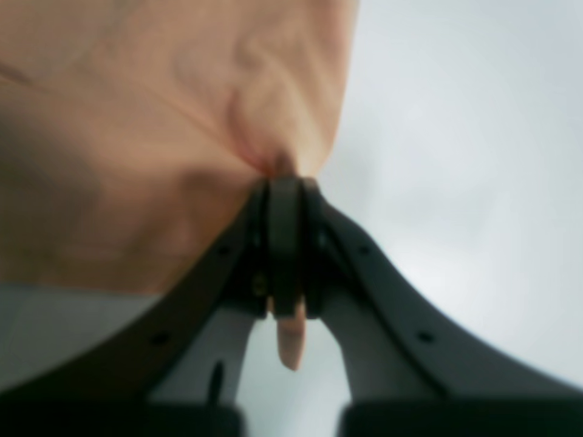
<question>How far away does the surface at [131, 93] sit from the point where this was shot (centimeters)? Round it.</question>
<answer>approximately 13 cm</answer>
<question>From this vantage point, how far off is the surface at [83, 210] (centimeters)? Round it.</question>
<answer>approximately 13 cm</answer>
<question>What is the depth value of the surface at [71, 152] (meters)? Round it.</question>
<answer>approximately 0.13 m</answer>
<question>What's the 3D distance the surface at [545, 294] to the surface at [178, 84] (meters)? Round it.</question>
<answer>approximately 0.22 m</answer>
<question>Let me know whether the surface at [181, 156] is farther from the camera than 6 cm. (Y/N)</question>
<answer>Y</answer>
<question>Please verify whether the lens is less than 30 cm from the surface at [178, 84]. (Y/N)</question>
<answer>Y</answer>
